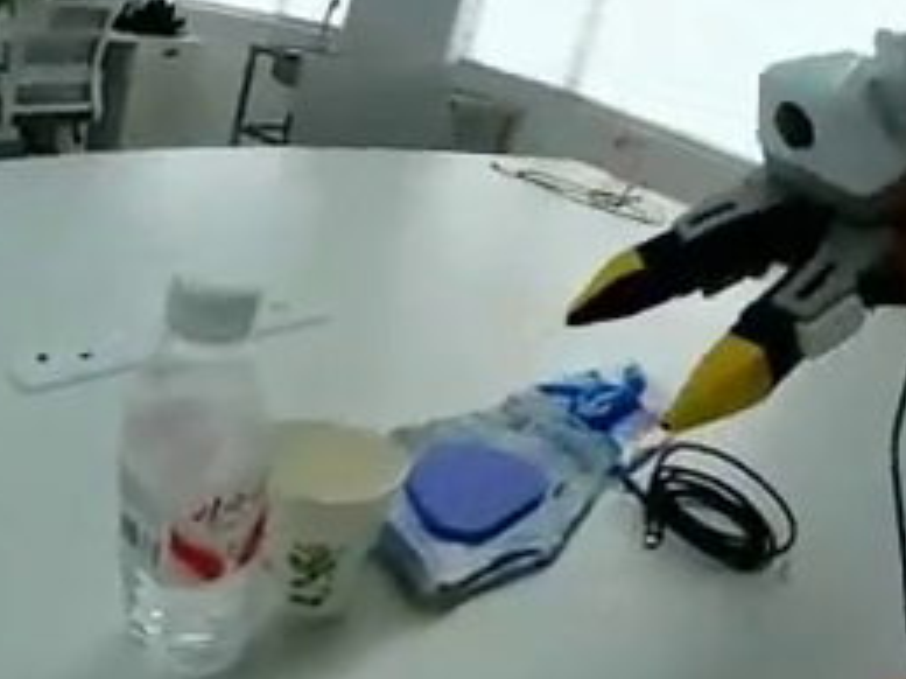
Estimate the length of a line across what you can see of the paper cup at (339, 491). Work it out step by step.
Actual size: about 8.8 cm
Endpoints: (339, 425), (339, 607)
Size in the image = 607 - 425 = 182 px
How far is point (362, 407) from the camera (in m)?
0.54
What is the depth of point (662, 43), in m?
2.46
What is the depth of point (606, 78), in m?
2.61
